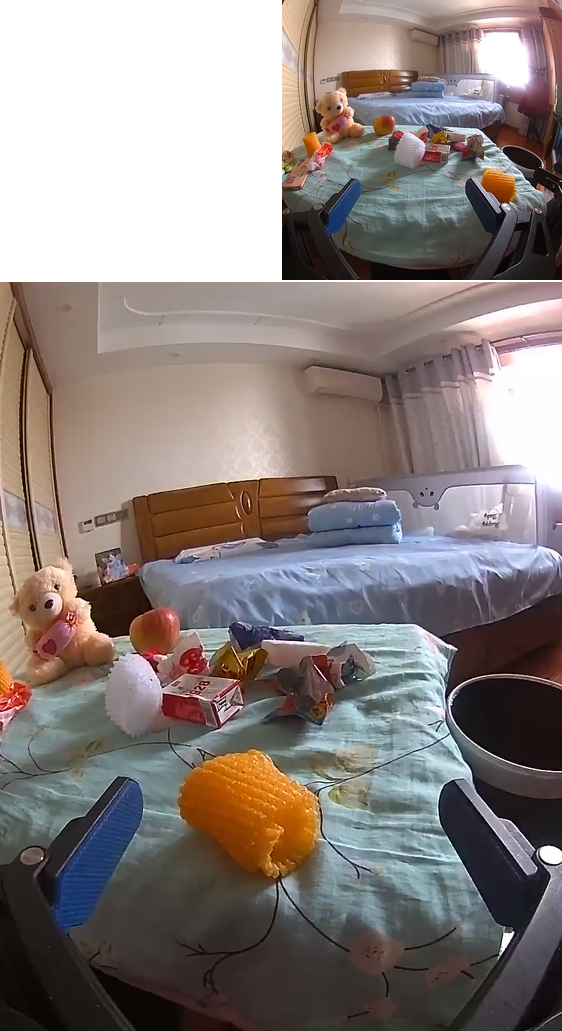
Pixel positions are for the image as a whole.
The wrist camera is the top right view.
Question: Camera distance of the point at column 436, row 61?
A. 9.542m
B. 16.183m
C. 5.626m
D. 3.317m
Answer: D.

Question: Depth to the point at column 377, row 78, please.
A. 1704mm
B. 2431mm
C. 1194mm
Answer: B.

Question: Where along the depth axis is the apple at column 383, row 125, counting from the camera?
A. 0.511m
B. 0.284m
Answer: A.

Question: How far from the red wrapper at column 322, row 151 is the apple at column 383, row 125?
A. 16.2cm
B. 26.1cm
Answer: B.

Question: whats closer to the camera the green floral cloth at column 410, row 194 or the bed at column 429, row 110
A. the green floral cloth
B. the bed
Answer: A.

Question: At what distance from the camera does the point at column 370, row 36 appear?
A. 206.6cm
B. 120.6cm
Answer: A.

